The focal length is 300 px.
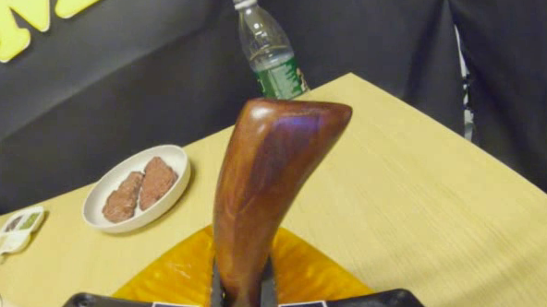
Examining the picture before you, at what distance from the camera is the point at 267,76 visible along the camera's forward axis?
14.52 inches

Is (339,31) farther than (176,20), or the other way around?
(339,31)

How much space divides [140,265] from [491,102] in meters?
0.90

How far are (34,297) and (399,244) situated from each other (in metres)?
0.46

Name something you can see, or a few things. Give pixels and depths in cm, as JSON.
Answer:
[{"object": "wooden table", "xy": [438, 232], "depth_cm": 20.6}, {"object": "plastic bottle", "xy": [269, 53], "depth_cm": 35.4}, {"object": "small dish", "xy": [13, 230], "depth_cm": 43.7}, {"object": "brown wooden spoon", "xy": [263, 186], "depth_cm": 7.9}]

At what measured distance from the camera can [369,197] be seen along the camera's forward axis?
0.894ft

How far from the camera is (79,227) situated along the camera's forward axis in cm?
40.5

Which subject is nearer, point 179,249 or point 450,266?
point 179,249

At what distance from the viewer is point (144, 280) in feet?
0.31

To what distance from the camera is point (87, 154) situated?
23.85 inches

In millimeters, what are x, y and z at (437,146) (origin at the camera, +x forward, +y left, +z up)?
(286, -177, 2)

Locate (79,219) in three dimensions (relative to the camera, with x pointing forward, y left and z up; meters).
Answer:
(0.426, 0.328, -0.147)

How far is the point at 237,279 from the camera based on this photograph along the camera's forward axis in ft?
0.32

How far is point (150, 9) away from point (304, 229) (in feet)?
1.75

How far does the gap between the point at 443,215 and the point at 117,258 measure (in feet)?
1.18

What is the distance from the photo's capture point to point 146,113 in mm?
592

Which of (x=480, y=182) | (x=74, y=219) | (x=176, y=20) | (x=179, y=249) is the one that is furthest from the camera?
(x=176, y=20)

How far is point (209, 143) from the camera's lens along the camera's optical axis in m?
0.51
